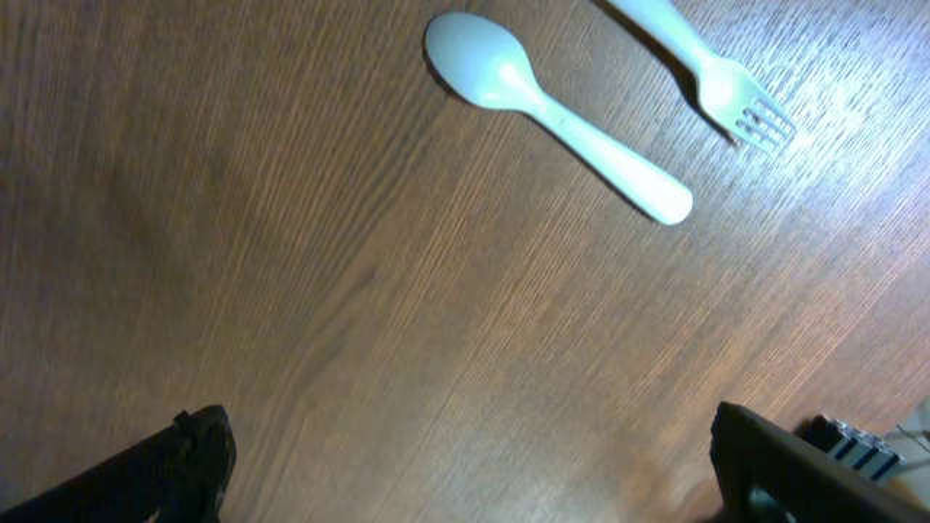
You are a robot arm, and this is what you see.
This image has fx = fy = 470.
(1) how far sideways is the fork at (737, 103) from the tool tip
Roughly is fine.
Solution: right by 13 cm
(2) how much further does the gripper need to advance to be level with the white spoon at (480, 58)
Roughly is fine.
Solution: 16 cm
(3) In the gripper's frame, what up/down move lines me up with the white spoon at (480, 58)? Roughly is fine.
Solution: up by 7 cm
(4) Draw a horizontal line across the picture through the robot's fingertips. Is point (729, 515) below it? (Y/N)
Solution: Y
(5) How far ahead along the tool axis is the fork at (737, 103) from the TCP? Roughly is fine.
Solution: 17 cm
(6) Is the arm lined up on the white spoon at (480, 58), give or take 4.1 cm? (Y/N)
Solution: N
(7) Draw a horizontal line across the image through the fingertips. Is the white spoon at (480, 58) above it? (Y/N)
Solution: Y
